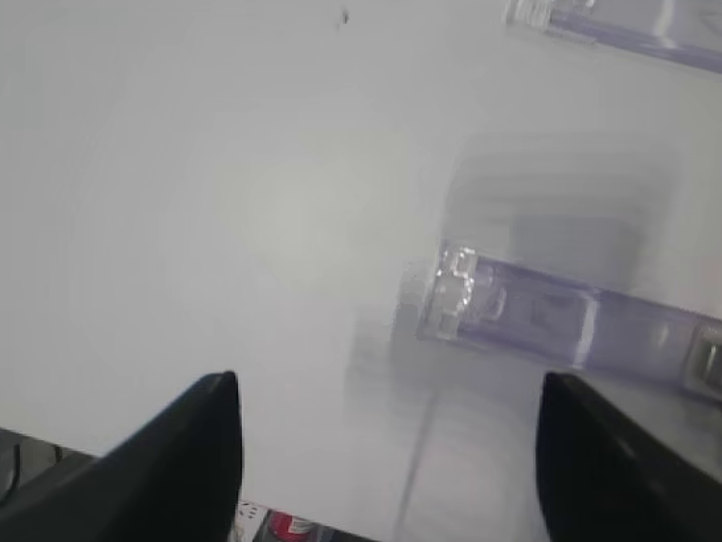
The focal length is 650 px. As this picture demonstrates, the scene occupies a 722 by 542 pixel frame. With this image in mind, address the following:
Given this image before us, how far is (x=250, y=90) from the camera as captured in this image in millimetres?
265

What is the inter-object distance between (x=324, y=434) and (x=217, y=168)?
118mm

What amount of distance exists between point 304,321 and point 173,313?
0.055 metres

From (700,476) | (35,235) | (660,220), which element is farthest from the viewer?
(35,235)

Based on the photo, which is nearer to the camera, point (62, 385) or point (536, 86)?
point (536, 86)

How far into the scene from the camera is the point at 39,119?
275mm

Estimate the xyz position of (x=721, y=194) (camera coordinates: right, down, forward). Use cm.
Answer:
(14.1, -3.0, 25.0)

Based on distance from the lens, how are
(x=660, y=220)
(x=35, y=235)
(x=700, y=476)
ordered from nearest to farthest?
(x=700, y=476)
(x=660, y=220)
(x=35, y=235)

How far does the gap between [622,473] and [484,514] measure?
0.200m

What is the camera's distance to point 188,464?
0.094 meters

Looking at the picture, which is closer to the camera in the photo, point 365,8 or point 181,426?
point 181,426

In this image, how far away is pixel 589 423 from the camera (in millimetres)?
94

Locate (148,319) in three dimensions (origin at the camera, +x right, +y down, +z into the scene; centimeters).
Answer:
(-8.9, 2.0, 27.7)

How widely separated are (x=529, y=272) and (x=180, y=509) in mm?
194

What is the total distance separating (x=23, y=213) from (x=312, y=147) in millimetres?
125

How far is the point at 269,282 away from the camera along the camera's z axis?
27.0 centimetres

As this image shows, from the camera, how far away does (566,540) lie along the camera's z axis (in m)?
0.104

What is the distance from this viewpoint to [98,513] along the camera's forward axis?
7.5cm

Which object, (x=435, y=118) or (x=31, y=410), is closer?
(x=435, y=118)

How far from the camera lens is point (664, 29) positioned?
247mm

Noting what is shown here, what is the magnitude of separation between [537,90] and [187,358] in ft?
0.593

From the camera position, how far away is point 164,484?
0.086m

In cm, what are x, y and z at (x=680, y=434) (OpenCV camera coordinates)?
(12.7, 6.5, 25.8)
